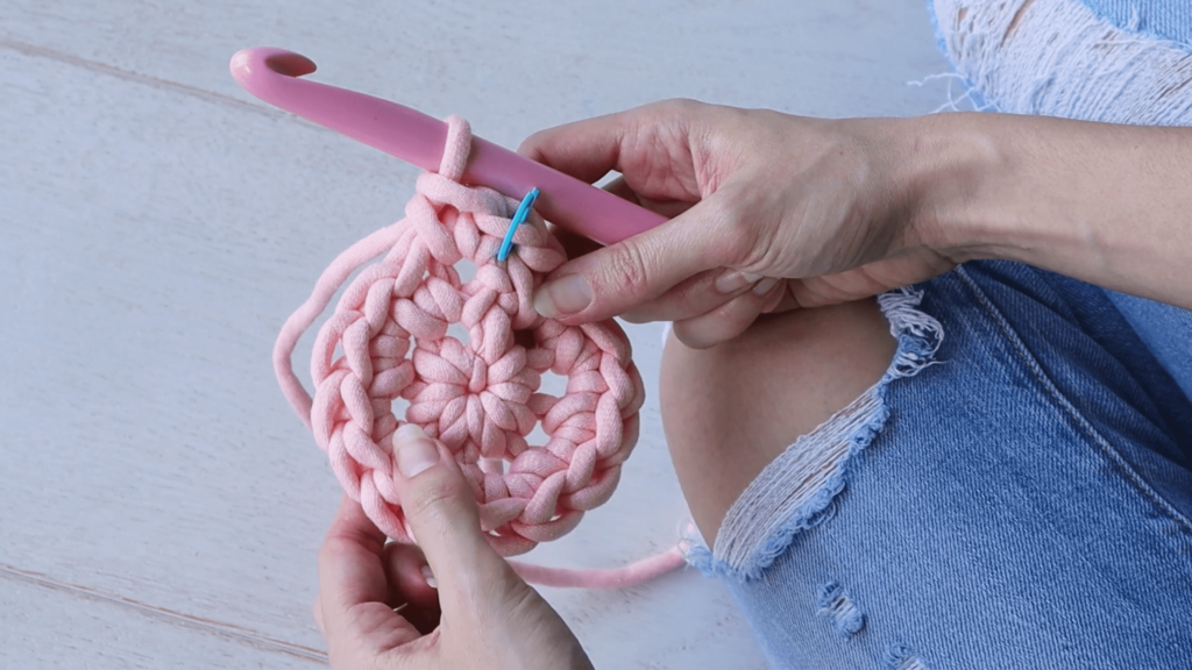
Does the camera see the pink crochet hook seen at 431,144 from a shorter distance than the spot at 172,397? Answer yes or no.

yes

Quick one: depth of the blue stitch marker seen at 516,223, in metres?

0.371

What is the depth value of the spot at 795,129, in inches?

15.2

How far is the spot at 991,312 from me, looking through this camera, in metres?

0.408

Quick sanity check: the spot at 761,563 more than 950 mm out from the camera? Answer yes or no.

no

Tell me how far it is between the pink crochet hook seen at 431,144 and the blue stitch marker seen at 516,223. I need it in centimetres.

3.2

